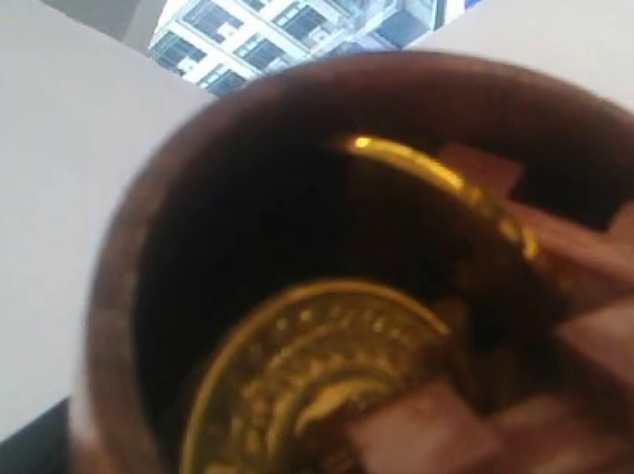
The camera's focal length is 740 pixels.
[INFO] nearer of the surface at (21, 185) and the surface at (616, 11): the surface at (616, 11)
[INFO] the surface at (110, 88)–the surface at (21, 185) distance: 11 cm
[INFO] the surface at (137, 63) distance from the surface at (485, 47): 28 cm
[INFO] lens-to-surface at (485, 47) distance: 53 cm
[INFO] the surface at (137, 63) depth value: 62 cm
[INFO] direct distance the surface at (616, 11)–the surface at (283, 18): 264 cm
[INFO] the surface at (283, 18) or the surface at (110, 88) farther away: the surface at (283, 18)
